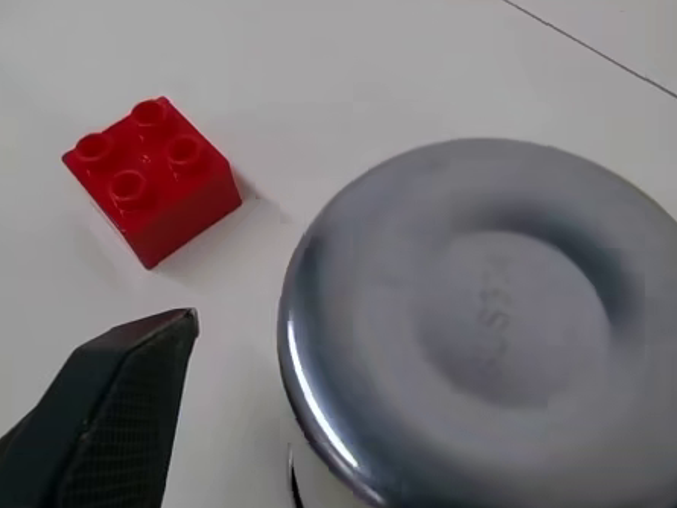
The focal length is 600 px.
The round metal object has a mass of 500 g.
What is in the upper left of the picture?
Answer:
A red toy building brick.
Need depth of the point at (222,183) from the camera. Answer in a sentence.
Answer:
Relative to the camera, the point at (222,183) sits at a depth of 6.0 inches.
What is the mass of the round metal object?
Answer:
500 g.
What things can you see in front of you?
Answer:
I can see a red toy brick, a round shiny metal object and a dark gripper finger over a white surface.
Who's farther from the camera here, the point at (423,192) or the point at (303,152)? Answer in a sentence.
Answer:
Of the point at (423,192) and the point at (303,152), the more remote from the camera is the point at (303,152).
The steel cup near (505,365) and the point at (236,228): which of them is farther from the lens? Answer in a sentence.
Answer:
Between the steel cup near (505,365) and the point at (236,228), the greater distance from the camera belongs to the point at (236,228).
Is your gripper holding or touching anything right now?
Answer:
No, the visible finger of my gripper isn't holding or touching anything.
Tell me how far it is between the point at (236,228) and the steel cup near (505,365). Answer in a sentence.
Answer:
The distance of the point at (236,228) from the steel cup near (505,365) is about 4.4 inches.
